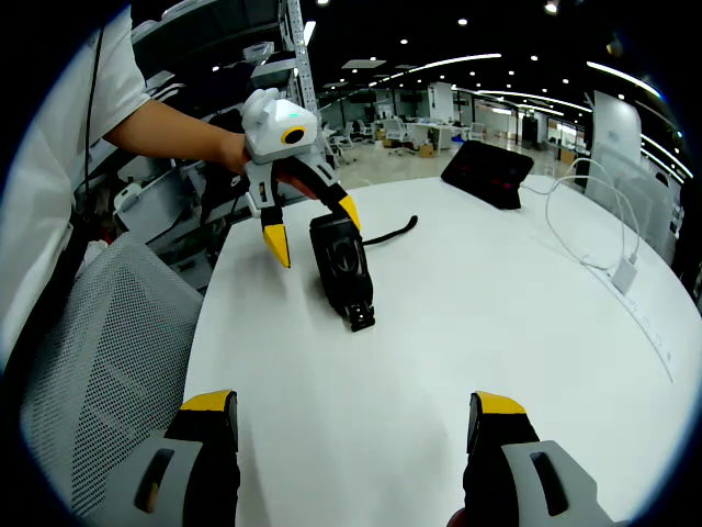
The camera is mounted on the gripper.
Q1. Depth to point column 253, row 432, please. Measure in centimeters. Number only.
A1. 14.3

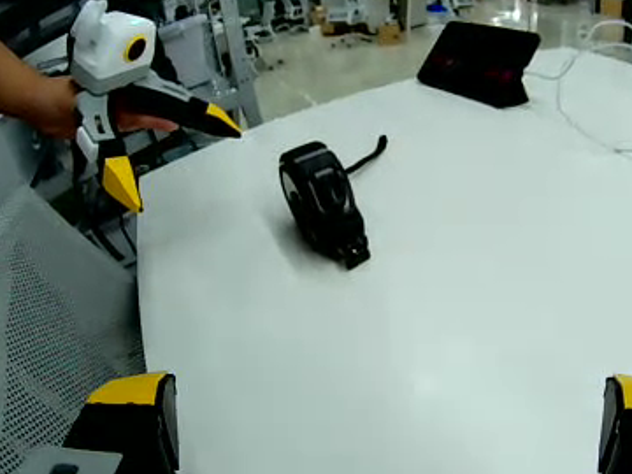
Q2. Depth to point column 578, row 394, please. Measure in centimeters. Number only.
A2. 17.3

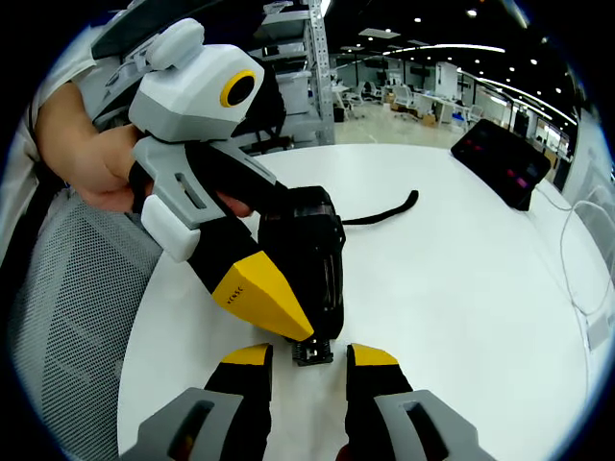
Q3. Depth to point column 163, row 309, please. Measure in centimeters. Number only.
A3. 16.2

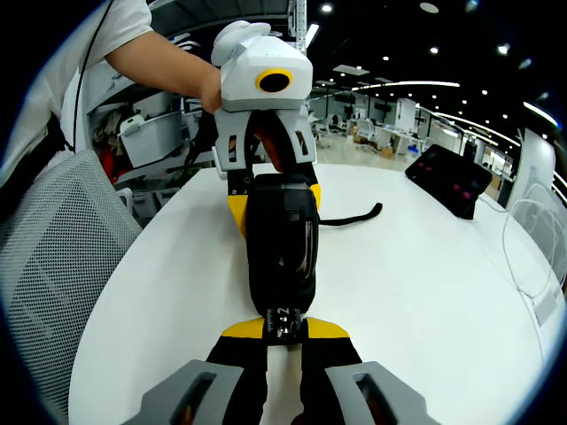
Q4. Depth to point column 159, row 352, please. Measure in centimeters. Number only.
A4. 9.0

